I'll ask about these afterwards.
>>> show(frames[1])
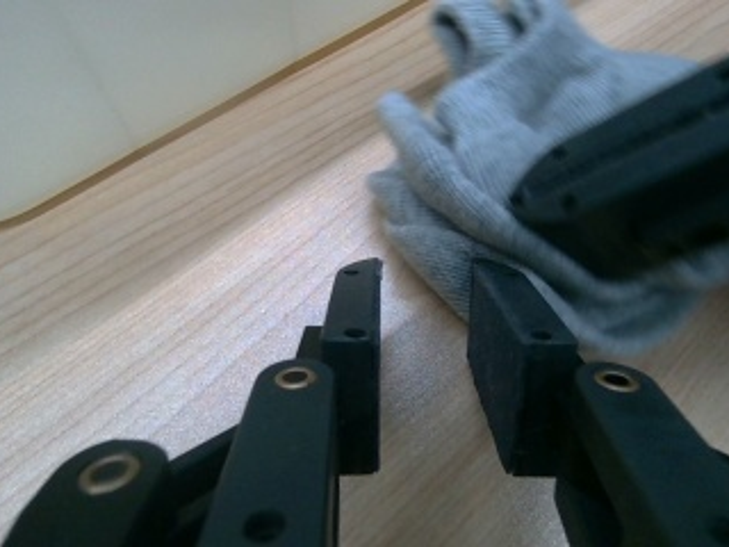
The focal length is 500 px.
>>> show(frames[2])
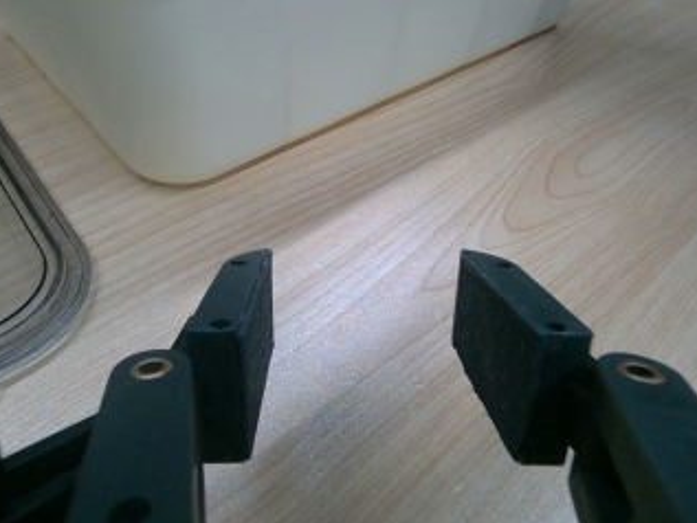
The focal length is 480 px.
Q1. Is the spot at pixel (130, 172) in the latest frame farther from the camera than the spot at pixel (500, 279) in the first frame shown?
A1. yes

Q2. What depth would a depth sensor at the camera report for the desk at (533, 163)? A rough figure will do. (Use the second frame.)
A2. 207 mm

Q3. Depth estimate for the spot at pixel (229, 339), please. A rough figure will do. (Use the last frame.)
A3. 70 mm

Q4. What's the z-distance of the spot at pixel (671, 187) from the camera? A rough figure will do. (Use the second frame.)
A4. 205 mm

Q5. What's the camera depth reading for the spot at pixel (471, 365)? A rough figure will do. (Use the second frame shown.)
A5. 97 mm

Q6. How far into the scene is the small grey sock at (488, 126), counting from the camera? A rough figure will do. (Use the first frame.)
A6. 94 mm

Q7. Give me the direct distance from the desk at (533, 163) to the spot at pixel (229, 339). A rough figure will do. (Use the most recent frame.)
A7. 175 mm

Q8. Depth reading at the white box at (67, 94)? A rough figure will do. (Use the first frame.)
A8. 118 mm

